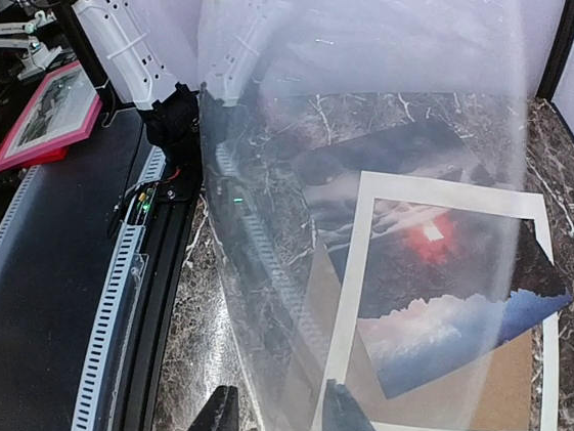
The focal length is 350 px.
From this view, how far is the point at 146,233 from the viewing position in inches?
20.65

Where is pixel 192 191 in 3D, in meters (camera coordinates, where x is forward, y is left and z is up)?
(0.553, 0.152, 0.038)

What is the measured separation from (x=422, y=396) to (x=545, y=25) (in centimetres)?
71.9

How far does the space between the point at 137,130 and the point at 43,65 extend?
2.404 ft

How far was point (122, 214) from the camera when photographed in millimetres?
556

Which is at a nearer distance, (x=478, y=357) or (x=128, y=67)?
(x=478, y=357)

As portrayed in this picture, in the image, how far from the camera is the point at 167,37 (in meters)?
0.60

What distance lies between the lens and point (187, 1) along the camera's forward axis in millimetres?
544

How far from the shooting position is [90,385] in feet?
1.28

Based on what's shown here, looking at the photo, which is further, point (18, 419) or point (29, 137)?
point (29, 137)

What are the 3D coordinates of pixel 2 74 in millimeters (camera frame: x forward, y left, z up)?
(2438, 2761, 1396)

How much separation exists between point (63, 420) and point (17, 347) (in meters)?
0.17

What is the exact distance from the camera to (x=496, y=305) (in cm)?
38.5

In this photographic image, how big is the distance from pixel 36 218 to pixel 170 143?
351 millimetres

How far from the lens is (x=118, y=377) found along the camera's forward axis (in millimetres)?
395

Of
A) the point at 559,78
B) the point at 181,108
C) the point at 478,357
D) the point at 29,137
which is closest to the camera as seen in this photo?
the point at 478,357

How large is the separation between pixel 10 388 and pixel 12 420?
0.175 feet

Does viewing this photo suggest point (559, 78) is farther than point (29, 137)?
No

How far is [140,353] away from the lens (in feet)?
1.35

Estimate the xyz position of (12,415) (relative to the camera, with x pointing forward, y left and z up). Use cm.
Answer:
(36.5, 42.6, -30.9)

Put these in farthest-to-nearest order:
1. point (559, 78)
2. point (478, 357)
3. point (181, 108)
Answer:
point (559, 78), point (181, 108), point (478, 357)

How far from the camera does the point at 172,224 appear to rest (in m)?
0.53

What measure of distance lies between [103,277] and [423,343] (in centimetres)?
46.4
